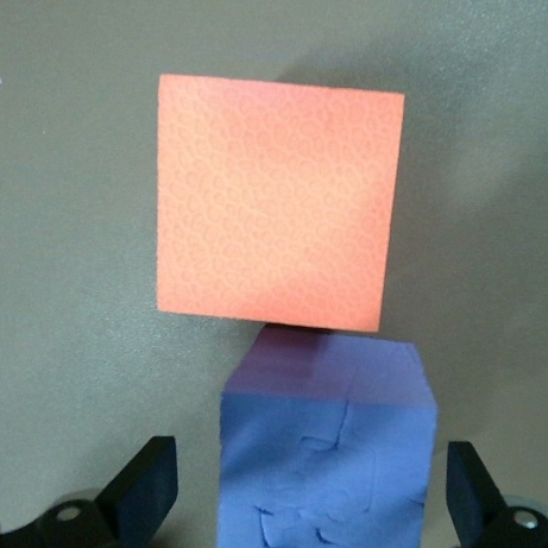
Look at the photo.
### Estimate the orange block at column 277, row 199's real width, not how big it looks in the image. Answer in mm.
Approx. 59 mm

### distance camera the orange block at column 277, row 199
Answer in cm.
Approx. 11.6 cm

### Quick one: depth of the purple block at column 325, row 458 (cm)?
Approx. 13.2 cm

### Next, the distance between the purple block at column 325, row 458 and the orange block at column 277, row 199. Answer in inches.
Approx. 2.9 in

